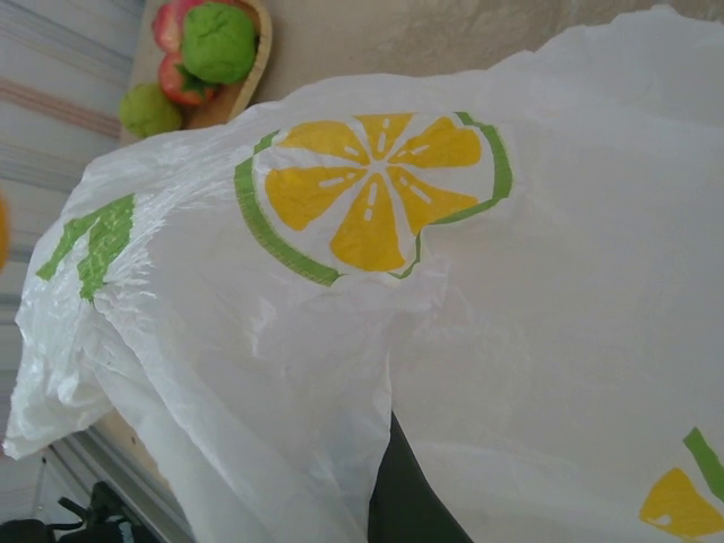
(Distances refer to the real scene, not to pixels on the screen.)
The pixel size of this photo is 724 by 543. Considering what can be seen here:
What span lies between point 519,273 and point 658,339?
0.234 feet

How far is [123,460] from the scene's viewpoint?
1.807ft

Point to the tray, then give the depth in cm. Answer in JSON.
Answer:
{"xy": [263, 46], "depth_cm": 42.5}

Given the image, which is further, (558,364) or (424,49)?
(424,49)

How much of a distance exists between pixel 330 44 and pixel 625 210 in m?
0.30

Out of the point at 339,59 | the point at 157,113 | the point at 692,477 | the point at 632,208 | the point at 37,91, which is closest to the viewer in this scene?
the point at 692,477

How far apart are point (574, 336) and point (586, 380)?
0.071ft

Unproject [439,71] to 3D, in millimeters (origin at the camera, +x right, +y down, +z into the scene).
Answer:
(58, -142, 321)

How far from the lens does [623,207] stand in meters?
0.22

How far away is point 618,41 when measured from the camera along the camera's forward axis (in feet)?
0.78

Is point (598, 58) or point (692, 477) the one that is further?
point (598, 58)

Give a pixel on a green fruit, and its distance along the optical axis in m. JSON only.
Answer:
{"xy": [217, 39], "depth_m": 0.402}

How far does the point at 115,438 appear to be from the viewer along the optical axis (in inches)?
22.43

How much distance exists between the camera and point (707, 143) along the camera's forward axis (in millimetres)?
211

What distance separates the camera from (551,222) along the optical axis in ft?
0.72

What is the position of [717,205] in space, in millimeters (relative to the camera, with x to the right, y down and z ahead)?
(165, -29, 204)

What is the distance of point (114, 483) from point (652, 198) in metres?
0.64

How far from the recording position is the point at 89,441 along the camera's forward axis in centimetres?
61.6

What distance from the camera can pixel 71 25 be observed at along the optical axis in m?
0.66

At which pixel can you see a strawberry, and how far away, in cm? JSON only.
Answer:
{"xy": [182, 83], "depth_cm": 46.2}
